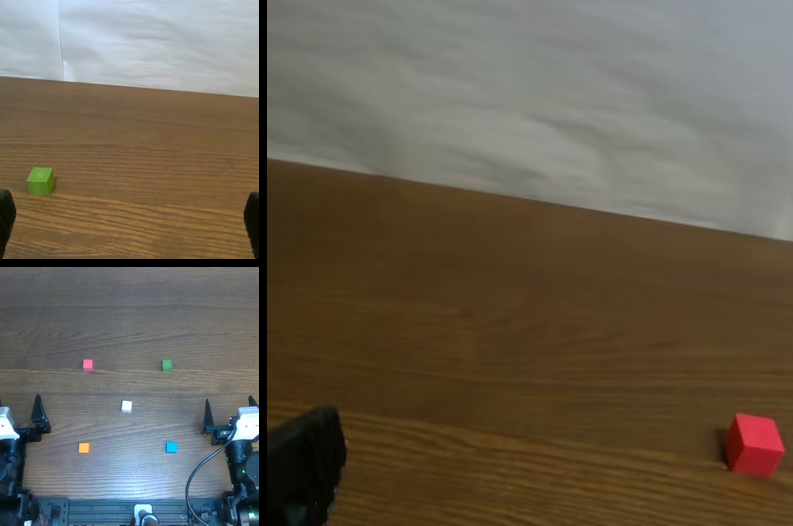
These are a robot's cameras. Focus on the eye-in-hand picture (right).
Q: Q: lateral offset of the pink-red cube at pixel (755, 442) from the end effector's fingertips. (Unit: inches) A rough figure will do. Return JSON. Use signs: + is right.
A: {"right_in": 4}
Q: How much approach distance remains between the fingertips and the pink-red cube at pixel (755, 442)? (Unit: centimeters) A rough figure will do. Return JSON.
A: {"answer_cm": 15}
